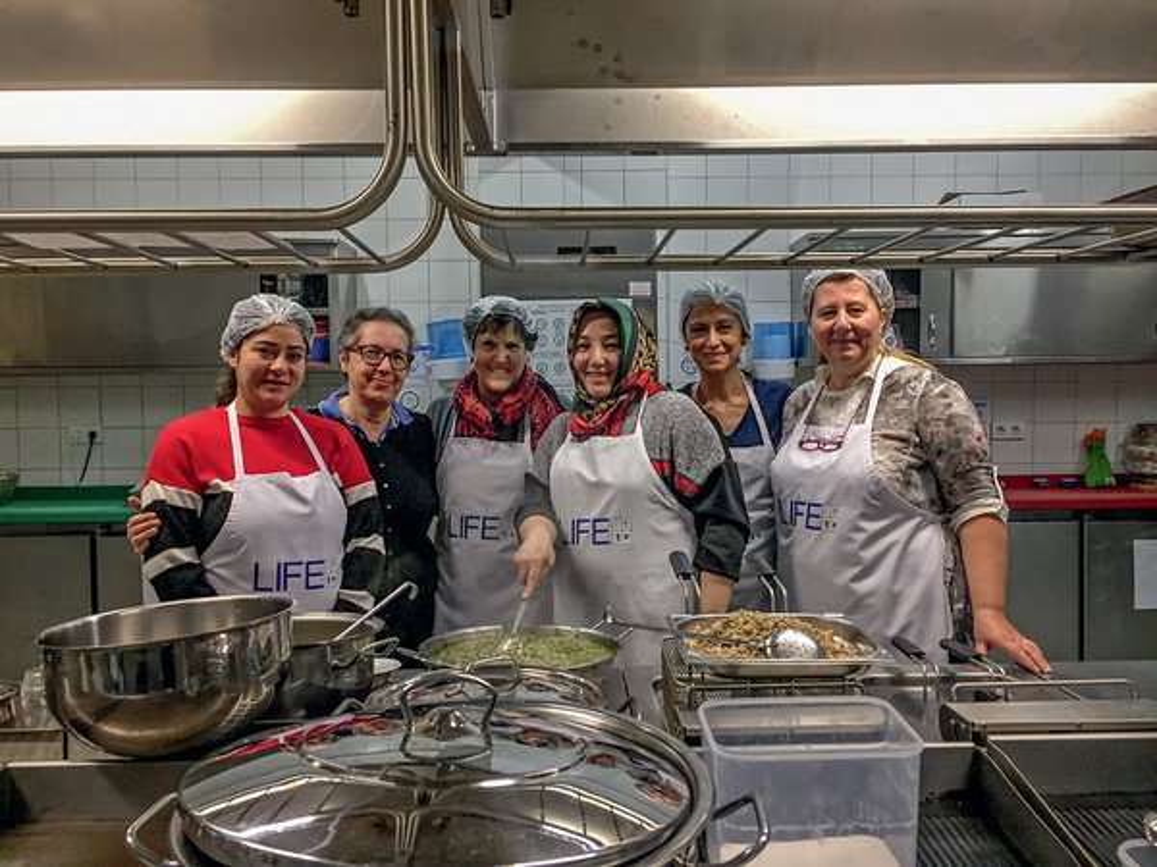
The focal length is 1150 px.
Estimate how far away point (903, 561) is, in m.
3.48
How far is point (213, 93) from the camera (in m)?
2.34
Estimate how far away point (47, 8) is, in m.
2.06
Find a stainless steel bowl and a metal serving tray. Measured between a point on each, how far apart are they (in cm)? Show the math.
Stainless steel bowl: at (166, 673), depth ≈ 184.1 cm
Metal serving tray: at (783, 665), depth ≈ 218.6 cm
Gap across the image ≈ 104.8 cm
Depth gap = 218.6 - 184.1 = 34.5 cm
Straight-line distance = √(gap across the image² + depth gap²) = √(104.8² + 34.5²) = 110.3 cm
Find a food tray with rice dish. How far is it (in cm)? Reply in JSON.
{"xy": [758, 630], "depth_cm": 245.2}
